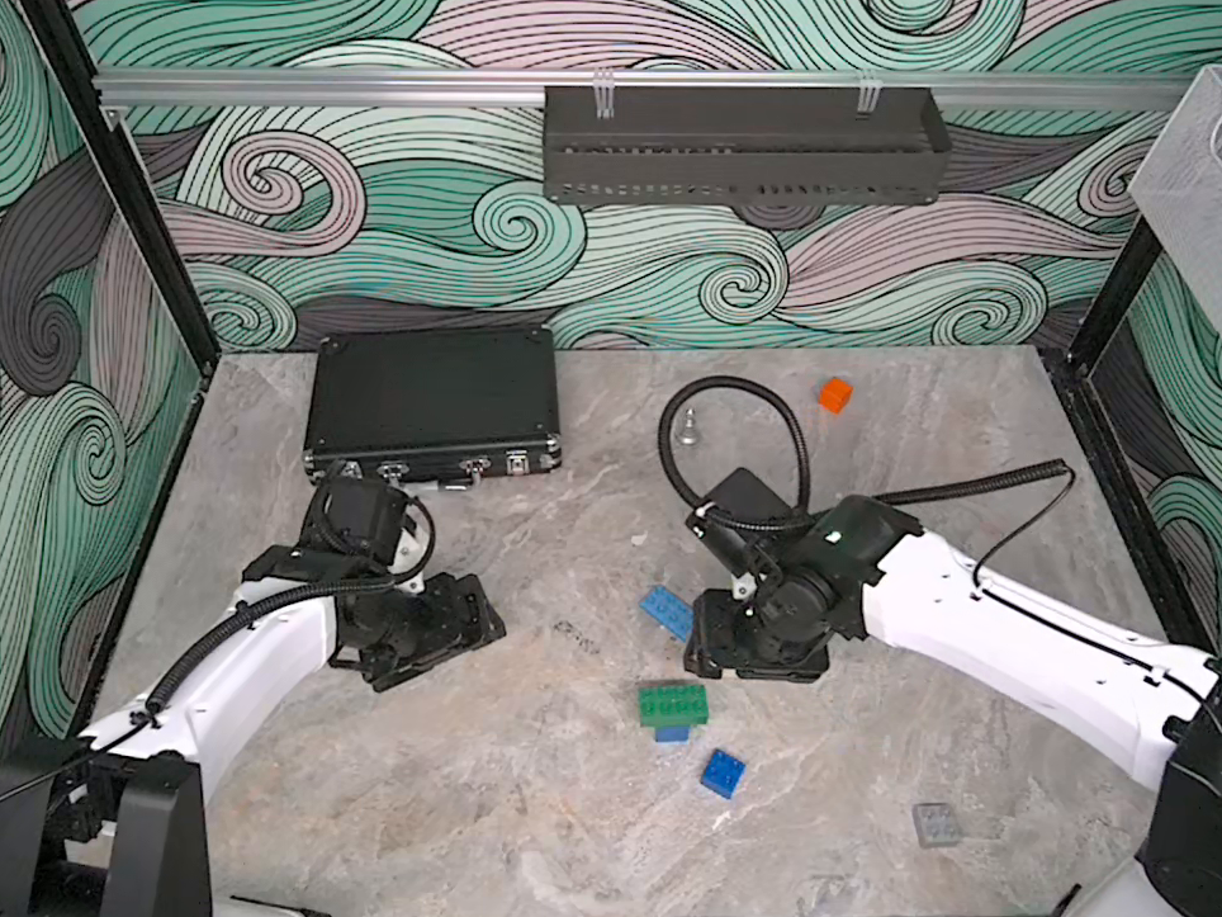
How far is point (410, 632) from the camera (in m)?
0.76
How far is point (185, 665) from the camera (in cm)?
51.0
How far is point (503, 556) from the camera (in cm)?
104.2
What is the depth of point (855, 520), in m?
0.60
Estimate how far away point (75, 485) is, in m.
0.98
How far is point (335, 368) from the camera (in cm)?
115.6
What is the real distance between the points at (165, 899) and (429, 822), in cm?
45.5
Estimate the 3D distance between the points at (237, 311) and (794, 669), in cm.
88.5
